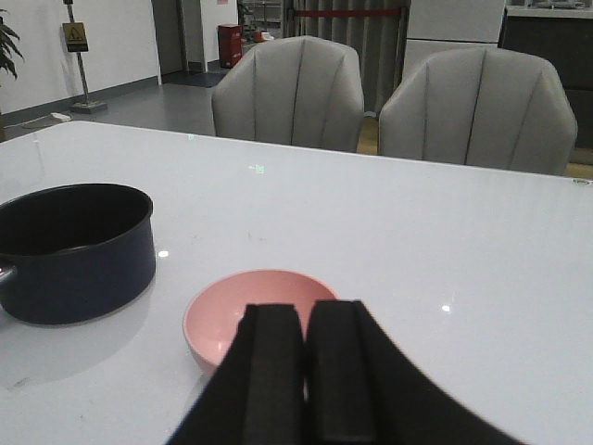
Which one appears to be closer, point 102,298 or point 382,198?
point 102,298

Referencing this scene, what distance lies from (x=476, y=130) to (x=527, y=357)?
951mm

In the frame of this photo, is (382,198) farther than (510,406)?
Yes

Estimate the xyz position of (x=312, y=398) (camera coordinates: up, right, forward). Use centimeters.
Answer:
(-3.3, 0.3, 8.2)

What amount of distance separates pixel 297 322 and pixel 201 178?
0.739 metres

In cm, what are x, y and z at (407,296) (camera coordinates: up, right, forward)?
(-9.4, 12.6, 50.8)

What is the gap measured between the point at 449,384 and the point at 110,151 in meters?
0.796

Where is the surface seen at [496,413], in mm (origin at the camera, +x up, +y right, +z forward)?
(-162, 163, 370)

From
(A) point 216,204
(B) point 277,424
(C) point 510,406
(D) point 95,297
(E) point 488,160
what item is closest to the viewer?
(B) point 277,424

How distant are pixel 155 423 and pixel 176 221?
1.146ft

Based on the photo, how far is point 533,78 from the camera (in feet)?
3.846

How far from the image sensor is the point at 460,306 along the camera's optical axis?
0.494 metres

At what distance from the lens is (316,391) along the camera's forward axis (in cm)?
8.1

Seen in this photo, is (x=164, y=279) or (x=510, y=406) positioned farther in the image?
(x=164, y=279)

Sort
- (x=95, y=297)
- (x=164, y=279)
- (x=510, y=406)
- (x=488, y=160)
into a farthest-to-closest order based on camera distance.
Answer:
(x=488, y=160) > (x=164, y=279) > (x=95, y=297) > (x=510, y=406)

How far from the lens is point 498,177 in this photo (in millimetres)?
829

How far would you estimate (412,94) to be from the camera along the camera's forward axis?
1.243 meters

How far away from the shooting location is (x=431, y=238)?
2.050 feet

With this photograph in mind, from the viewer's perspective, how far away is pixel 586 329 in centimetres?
46.2

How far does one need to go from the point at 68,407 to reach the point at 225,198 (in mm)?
416

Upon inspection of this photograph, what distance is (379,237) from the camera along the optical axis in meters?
0.627

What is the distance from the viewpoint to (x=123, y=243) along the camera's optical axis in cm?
45.0

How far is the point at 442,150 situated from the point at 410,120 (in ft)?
0.441
